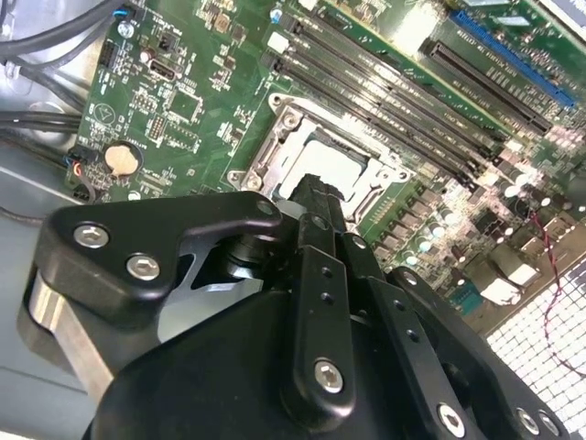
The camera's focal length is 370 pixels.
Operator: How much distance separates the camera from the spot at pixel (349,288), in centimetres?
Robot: It's 10.7 centimetres away.
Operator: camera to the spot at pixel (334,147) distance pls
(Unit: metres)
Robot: 0.222 metres from the camera.
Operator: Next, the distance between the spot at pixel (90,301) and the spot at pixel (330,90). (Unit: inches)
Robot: About 6.9 inches apart.
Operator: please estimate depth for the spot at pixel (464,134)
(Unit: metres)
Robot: 0.218 metres or so.
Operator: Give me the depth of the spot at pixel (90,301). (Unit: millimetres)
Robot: Depth: 66 millimetres.
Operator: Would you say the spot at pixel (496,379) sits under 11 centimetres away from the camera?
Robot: yes
